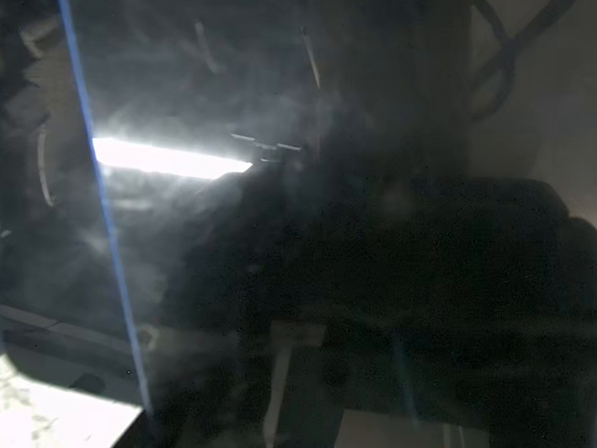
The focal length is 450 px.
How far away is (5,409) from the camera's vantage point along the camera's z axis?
179 millimetres

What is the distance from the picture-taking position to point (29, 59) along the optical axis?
0.387 feet

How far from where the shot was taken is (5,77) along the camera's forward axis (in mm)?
121

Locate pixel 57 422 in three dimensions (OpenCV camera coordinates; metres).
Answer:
(-0.081, 0.062, 0.176)

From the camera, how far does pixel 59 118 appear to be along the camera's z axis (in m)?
0.12

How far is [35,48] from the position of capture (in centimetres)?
11.7

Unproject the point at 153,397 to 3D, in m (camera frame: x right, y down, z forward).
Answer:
(-0.022, 0.025, 0.078)

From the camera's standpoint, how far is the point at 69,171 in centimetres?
12.8

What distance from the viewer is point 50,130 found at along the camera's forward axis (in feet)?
0.41

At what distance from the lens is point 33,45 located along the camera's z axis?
116 millimetres

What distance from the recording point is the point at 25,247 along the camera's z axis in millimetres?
141
